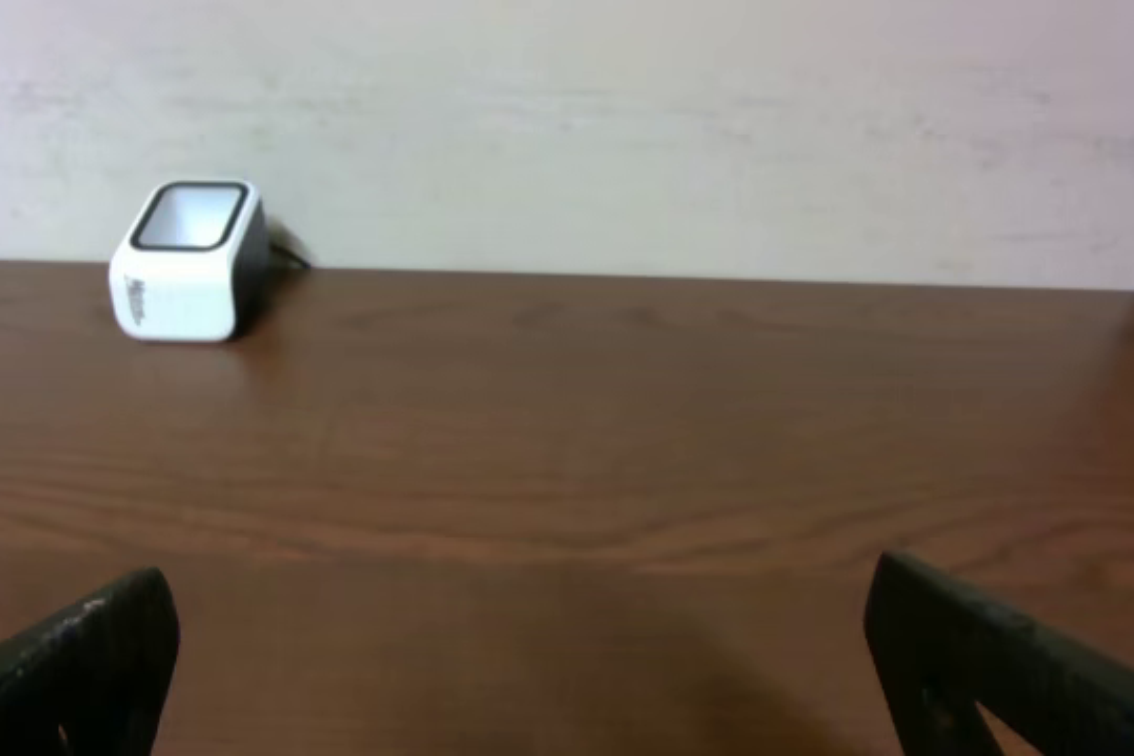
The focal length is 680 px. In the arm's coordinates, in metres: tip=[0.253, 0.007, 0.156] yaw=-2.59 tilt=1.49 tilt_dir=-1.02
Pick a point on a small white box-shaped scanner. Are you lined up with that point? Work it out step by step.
Small white box-shaped scanner: pixel (192, 255)
Spot straight below the gripper: below the picture
Error right in the picture ≈ -0.222 m
Error up in the picture ≈ 0.382 m
Picture right, in the arm's axes = (cos(yaw), sin(yaw)) = (cos(-2.59), sin(-2.59)) = (-0.852, -0.524)
Picture up, in the arm's axes = (-sin(yaw), cos(yaw)) = (0.524, -0.852)
Move = error right × picture right + error up × picture up = -0.222 × (-0.852, -0.524) + 0.382 × (0.524, -0.852) = (0.389, -0.209) m
New position = tip + move = (0.253, 0.007) + (0.389, -0.209) = (0.642, -0.202) m
Length of the move = √(0.389² + (-0.209)²) = 0.442 m
Lined up (within 0.02 m)? 0.442 ≥ 0.02, so no
